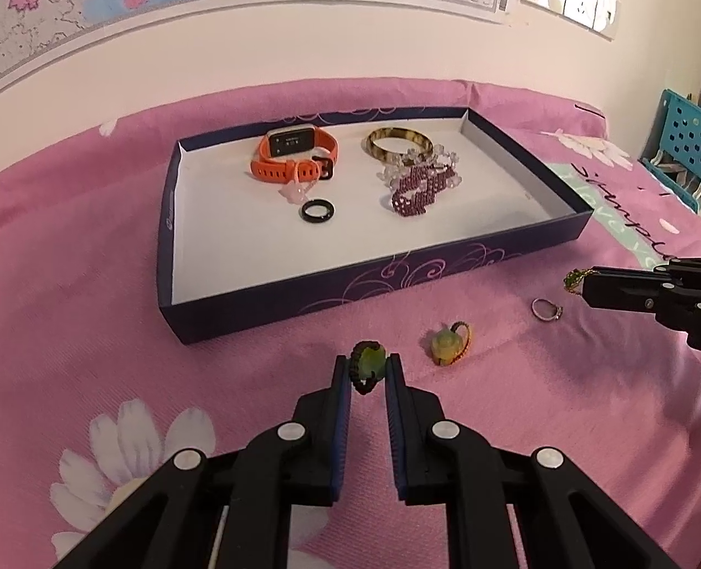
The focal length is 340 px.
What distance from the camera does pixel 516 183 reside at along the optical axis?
0.917 ft

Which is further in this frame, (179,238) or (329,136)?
(329,136)

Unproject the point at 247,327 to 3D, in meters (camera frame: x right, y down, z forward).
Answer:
(-0.052, 0.022, 0.167)

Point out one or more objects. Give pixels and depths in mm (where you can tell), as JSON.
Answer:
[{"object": "green bead pendant", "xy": [367, 358], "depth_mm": 129}, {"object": "pink cloth", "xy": [57, 321]}, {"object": "yellow-green pendant", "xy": [447, 345], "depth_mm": 158}, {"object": "jewelry box", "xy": [362, 285], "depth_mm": 175}]

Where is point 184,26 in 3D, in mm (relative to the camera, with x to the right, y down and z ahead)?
(-168, -253, 234)

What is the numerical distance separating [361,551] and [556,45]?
24.36 inches

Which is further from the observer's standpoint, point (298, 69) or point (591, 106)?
point (591, 106)

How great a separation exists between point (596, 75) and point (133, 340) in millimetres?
739

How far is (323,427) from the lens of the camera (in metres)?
0.084

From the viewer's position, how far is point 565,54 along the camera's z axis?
1.210 feet

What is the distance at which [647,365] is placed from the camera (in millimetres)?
156

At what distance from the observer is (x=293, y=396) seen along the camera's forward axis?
0.148m

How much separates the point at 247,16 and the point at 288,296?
11.70 inches

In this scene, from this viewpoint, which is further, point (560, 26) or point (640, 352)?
point (560, 26)

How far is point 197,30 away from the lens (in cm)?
24.3

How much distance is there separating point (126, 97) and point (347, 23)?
25.0cm

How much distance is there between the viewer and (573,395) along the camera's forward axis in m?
0.148

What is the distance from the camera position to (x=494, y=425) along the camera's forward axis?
0.458 ft
